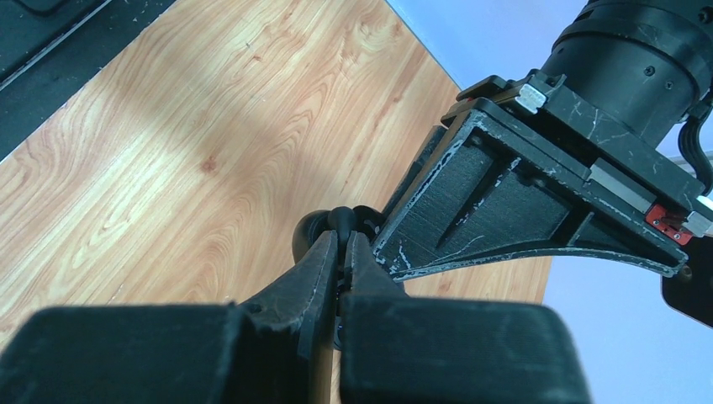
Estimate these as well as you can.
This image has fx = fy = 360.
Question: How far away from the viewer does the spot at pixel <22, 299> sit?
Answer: 25.9 centimetres

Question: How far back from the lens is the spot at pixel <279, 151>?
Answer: 38.9 centimetres

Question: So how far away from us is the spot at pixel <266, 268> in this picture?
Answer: 36.6 centimetres

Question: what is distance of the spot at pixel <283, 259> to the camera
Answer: 37.8 centimetres

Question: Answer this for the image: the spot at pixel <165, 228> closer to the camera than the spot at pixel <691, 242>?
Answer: no

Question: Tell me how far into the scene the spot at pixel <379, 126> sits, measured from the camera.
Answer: 47.6 centimetres

